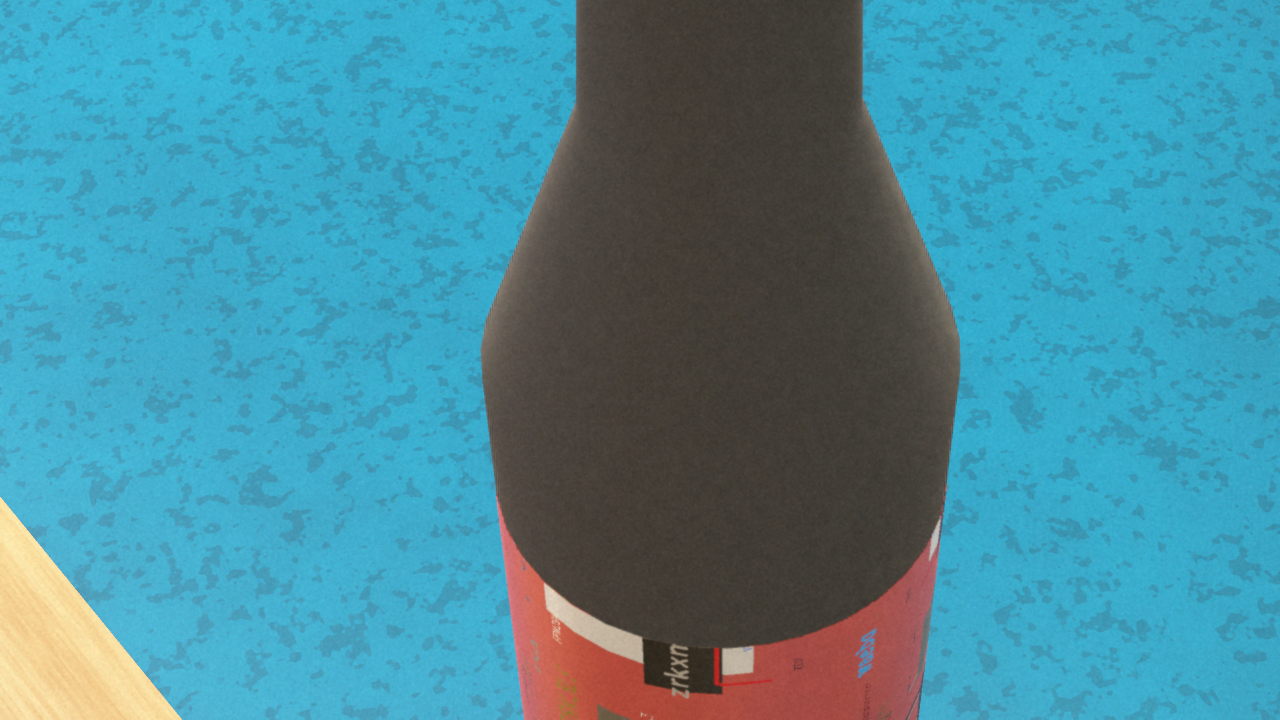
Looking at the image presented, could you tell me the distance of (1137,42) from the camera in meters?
0.519

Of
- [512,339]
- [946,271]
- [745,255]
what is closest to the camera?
[745,255]

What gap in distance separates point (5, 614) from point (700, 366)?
8.73 inches

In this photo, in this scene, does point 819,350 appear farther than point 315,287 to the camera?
No

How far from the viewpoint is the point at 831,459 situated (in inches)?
9.77

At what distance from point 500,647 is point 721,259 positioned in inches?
7.42

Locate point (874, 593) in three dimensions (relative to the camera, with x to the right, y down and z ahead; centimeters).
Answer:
(2.9, 2.9, 27.0)

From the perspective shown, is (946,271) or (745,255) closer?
(745,255)

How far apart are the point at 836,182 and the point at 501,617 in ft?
0.641

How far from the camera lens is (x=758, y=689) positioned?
0.899ft

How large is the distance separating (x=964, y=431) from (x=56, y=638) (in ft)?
0.602

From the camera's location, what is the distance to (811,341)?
24.0 centimetres

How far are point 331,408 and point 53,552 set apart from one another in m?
0.063

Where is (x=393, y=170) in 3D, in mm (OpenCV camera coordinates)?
(-57, -44, 496)

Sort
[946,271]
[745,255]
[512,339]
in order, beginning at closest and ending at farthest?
[745,255], [512,339], [946,271]

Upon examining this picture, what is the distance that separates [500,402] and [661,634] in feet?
0.116

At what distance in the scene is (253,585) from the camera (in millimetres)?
418

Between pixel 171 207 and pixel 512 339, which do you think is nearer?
pixel 512 339

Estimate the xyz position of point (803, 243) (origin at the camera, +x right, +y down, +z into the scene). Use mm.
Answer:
(18, -13, 234)

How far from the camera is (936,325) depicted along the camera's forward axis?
258 mm

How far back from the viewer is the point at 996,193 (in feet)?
1.592

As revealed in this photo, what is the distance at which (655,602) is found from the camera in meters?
0.262

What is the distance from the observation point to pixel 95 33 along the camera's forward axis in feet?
1.747
